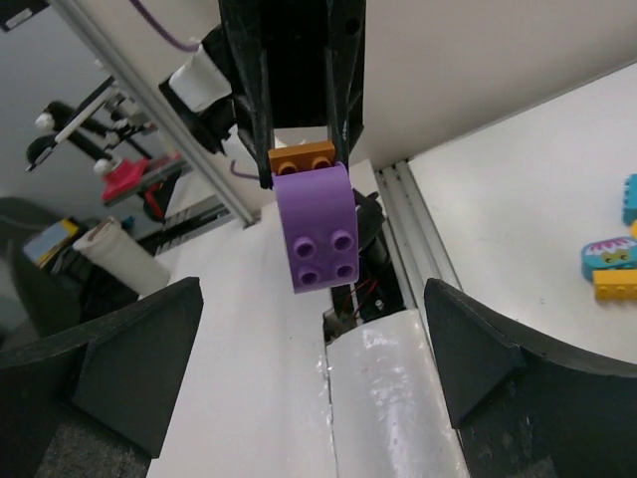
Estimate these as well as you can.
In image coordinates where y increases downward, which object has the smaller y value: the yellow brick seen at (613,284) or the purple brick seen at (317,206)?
the purple brick
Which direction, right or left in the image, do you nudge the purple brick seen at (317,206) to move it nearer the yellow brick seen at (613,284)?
right
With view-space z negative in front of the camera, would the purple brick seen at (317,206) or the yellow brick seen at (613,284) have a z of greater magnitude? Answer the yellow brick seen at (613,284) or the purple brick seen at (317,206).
the yellow brick
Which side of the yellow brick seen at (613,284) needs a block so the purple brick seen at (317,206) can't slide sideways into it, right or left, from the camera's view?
left
